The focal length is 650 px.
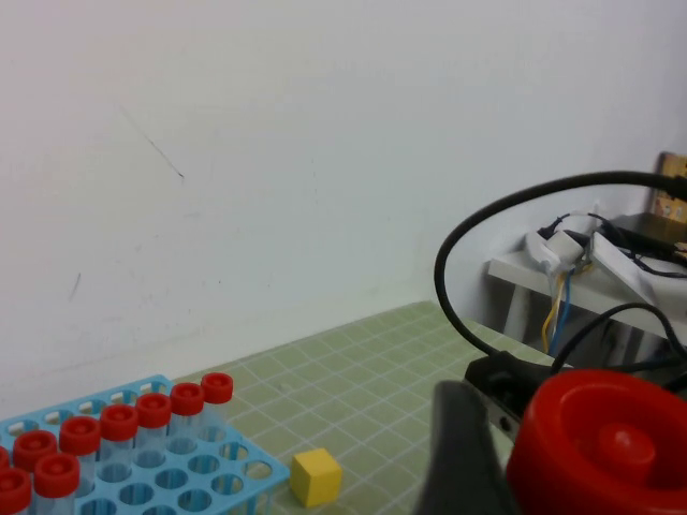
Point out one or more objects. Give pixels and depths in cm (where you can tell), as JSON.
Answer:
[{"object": "cube", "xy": [317, 476], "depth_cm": 51.0}, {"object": "held cap", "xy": [601, 440]}, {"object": "rack", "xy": [162, 488], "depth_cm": 43.5}]

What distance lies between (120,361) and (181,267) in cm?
10.6

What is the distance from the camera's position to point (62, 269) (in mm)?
555

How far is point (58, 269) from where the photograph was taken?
552 millimetres

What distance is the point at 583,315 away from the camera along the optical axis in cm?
119.8

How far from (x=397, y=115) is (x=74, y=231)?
0.412 m

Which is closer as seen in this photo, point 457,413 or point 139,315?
point 457,413

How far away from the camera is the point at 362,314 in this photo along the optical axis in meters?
0.888

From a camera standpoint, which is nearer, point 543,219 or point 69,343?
point 69,343

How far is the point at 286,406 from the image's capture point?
66.1 centimetres

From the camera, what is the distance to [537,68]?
99.8 cm

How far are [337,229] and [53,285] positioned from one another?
341 millimetres

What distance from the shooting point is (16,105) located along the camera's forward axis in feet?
1.593

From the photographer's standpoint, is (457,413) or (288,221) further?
(288,221)

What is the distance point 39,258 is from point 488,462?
1.732ft

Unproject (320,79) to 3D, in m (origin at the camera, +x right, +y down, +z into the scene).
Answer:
(-0.027, -0.194, 0.687)

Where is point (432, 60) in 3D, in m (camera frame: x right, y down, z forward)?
(0.106, -0.252, 0.809)

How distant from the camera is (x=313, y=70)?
67.7cm
